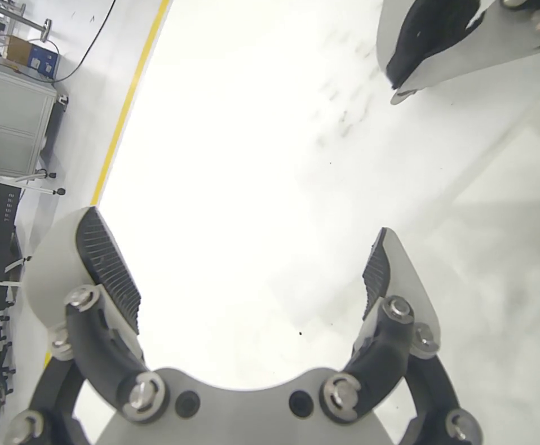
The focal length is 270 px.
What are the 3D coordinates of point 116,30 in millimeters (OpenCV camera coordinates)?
(-1214, -1529, 1971)

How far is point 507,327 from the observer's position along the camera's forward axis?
147 millimetres

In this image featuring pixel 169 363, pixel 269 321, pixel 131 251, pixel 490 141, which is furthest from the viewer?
pixel 131 251

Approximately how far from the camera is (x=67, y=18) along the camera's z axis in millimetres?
2767

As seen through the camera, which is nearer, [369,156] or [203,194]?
[369,156]

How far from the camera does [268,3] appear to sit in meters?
0.24

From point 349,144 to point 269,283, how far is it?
0.406 feet

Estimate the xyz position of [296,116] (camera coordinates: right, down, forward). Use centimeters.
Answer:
(2.1, -8.5, 21.7)

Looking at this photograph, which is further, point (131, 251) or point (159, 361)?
point (131, 251)

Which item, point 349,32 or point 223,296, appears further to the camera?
point 223,296

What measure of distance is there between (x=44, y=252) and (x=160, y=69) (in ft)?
1.07

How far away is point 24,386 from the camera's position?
9.237 feet

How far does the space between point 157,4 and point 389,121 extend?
2.19m

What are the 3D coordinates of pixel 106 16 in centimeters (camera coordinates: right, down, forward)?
(-142.4, -180.6, 214.1)

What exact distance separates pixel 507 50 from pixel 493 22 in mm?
10

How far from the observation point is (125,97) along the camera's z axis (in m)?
1.80

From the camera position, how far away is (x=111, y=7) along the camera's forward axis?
207.2 cm

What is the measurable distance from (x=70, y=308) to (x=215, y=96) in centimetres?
24.9

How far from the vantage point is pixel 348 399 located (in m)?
0.06

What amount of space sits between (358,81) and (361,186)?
76mm

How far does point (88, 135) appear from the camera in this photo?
210.5 centimetres

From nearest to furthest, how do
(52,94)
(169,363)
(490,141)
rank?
(490,141) < (169,363) < (52,94)

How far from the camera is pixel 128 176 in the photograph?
13.70 inches
